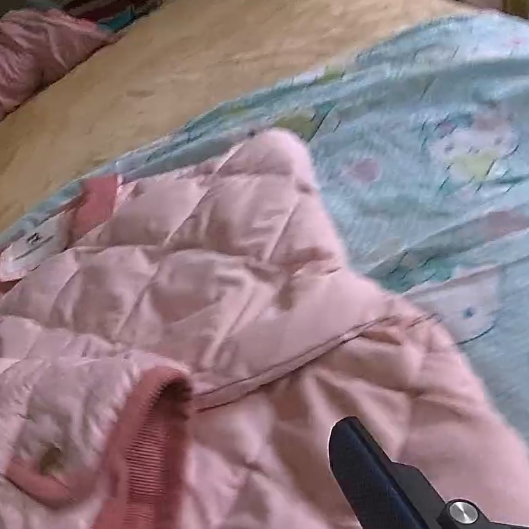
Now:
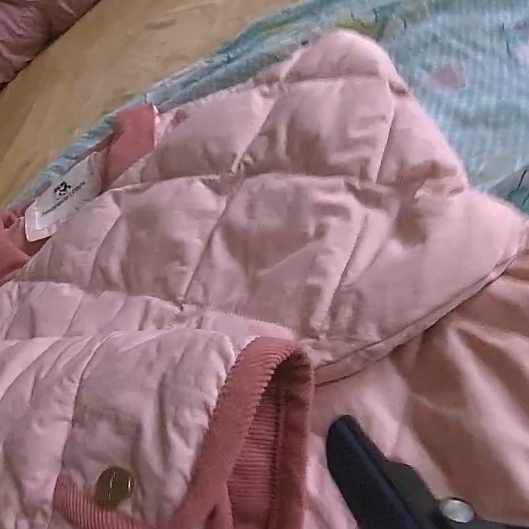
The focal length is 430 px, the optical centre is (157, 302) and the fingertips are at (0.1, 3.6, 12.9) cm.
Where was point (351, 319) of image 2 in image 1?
[229, 361]
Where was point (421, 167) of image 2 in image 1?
[304, 252]
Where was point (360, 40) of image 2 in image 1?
[288, 139]
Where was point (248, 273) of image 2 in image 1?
[165, 324]
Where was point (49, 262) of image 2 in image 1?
[18, 301]
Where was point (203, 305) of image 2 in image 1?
[130, 344]
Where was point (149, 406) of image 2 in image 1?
[78, 406]
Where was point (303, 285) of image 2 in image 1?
[200, 335]
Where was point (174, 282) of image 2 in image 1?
[111, 326]
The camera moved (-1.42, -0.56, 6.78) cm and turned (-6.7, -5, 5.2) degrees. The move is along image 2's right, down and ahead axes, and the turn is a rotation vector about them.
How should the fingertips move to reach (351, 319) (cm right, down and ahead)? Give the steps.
Same point in image 1: (229, 361)
Lens distortion: too large to triangulate
Estimated depth ≈ 14.8 cm
Right of the camera ≈ 7.2 cm
Down from the camera ≈ 0.6 cm
Offset = (right, down, depth) - fingertips = (7.2, 0.6, 14.8) - (0.1, 3.6, 12.9) = (7.1, -3.0, 1.9) cm
If I closed now, would that point be between the fingertips? no
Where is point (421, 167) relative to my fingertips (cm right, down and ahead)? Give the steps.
Same point in image 1: (304, 252)
Lens distortion: too large to triangulate
Estimated depth ≈ 15.5 cm
Right of the camera ≈ 11.5 cm
Down from the camera ≈ -5.9 cm
Offset = (right, down, depth) - fingertips = (11.5, -5.9, 15.5) - (0.1, 3.6, 12.9) = (11.4, -9.5, 2.6) cm
If I closed now, would that point be between the fingertips? no
